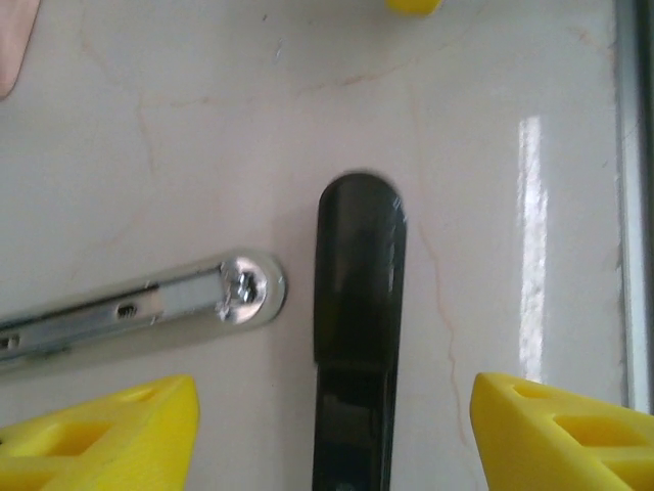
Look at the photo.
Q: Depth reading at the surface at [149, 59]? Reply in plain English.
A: I'd estimate 0.206 meters.
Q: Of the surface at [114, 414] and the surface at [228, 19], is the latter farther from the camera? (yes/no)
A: Yes
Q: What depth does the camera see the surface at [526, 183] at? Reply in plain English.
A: Close to 0.180 meters.
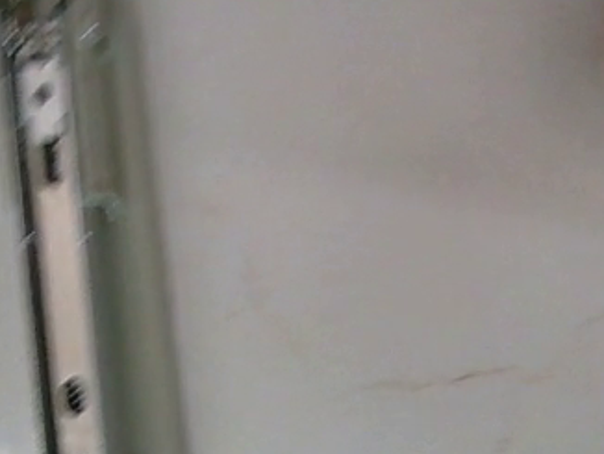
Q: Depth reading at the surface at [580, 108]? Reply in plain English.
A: I'd estimate 0.177 meters.
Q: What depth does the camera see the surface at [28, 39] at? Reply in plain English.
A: Close to 0.166 meters.
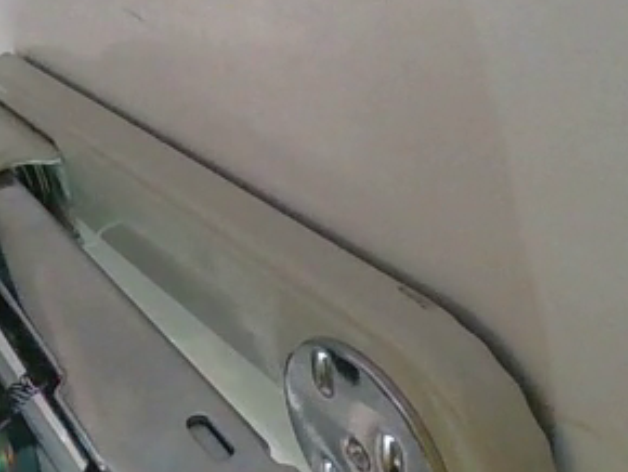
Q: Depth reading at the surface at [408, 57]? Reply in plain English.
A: I'd estimate 0.085 meters.
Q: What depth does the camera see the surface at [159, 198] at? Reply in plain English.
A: Close to 0.128 meters.
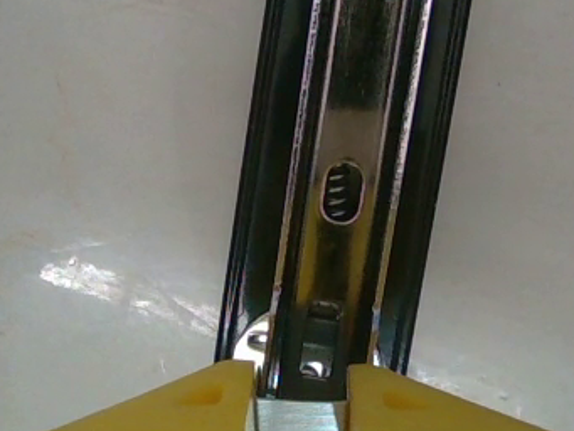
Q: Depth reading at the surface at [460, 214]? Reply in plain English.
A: I'd estimate 0.123 meters.
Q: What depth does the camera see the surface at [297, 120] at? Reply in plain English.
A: Close to 0.093 meters.
